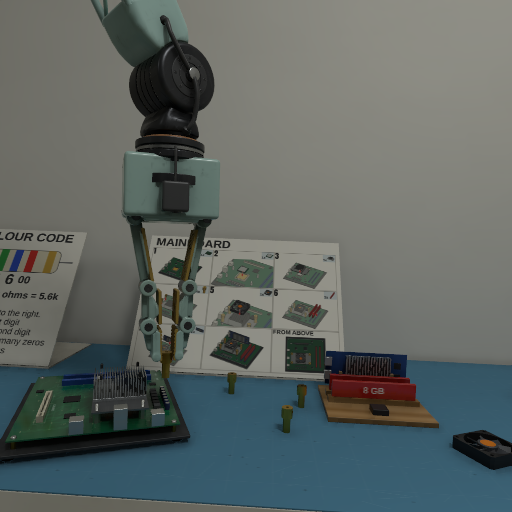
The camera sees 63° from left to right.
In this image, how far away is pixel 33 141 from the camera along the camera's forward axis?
1009 millimetres

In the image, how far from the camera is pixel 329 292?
872 mm

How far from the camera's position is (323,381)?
790 millimetres

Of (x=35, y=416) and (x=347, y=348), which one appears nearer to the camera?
(x=35, y=416)

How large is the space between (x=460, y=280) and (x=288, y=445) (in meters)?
0.654

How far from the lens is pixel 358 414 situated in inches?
24.40

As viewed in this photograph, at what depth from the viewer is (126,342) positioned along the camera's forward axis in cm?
101.3

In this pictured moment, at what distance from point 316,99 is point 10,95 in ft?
2.427

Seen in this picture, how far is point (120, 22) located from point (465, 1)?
85.9 centimetres

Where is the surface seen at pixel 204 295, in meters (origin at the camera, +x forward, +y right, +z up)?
(0.869, -0.108, -0.083)

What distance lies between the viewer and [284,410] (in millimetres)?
563

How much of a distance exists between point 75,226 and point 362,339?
0.745 metres

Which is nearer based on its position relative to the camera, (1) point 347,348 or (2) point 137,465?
(2) point 137,465

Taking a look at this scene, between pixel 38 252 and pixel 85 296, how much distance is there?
15.9 centimetres

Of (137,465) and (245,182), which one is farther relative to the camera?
(245,182)

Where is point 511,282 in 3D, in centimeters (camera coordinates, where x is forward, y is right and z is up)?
(97.3, 59.9, -6.2)

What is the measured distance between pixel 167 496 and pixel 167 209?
0.305 metres

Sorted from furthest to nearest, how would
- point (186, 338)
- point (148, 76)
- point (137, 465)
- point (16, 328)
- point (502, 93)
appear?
1. point (502, 93)
2. point (16, 328)
3. point (186, 338)
4. point (148, 76)
5. point (137, 465)

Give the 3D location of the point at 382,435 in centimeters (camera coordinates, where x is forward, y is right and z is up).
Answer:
(57.1, 17.4, -24.7)

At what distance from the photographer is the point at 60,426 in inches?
20.03

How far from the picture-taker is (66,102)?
1.003m

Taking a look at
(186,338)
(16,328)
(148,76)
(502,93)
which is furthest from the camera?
(502,93)

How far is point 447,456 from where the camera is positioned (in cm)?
52.0
